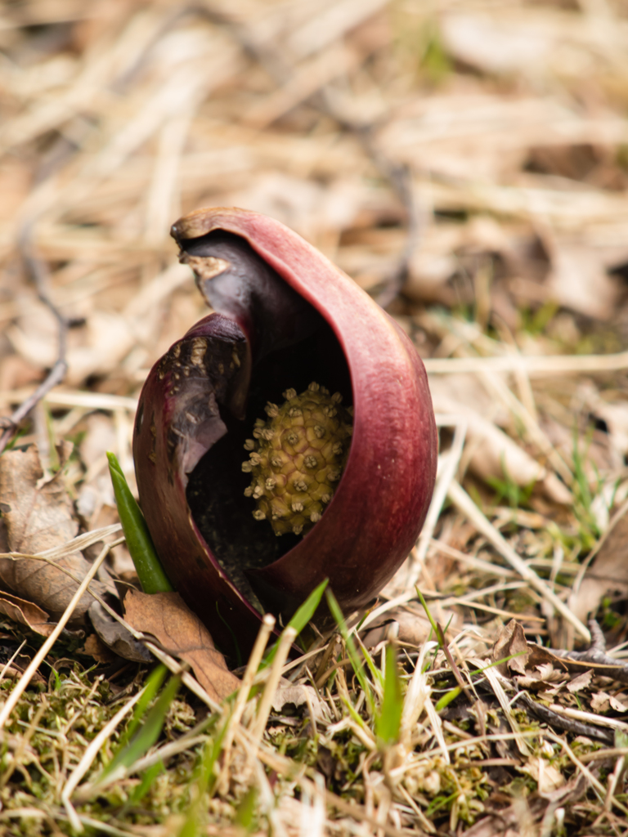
Let me know whether the dry brown leaf seen at [181, 637] is farther from the camera than 20 in.
no
how far away is the surface at [1, 504] from the camera in this shot
In inches, please. Tell me briefly.
About 11.4 in from the camera.
Please report the distance between the lens and the surface at [537, 718]. In inches, please. Answer in a sentence.
It's about 10.5 in away.
How far is the dry brown leaf seen at [181, 637] located from the surface at [31, 500] (inches)? Answer in a sentence.
It comes to 2.6 in.
